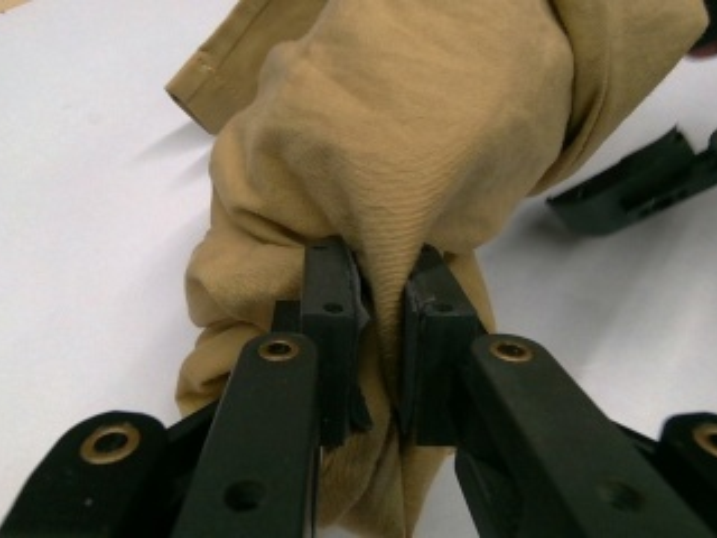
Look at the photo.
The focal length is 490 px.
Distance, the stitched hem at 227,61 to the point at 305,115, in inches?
5.0

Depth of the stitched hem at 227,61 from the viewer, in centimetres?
19.7

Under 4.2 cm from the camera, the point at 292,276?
No.

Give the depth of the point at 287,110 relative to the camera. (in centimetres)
9.3

